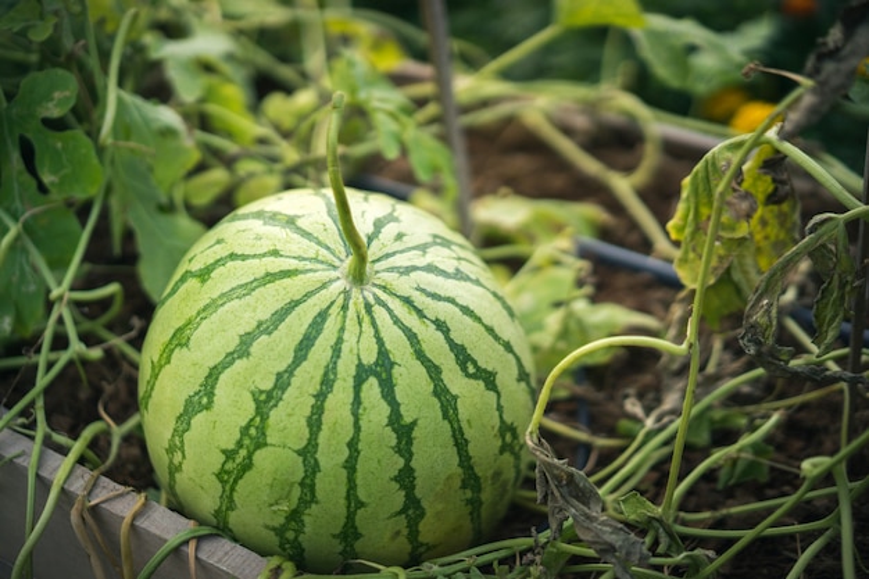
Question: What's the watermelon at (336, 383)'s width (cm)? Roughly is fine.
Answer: 25 centimeters

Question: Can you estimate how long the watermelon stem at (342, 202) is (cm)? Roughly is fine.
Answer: 11 centimeters

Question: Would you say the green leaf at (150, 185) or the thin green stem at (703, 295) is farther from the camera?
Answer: the green leaf

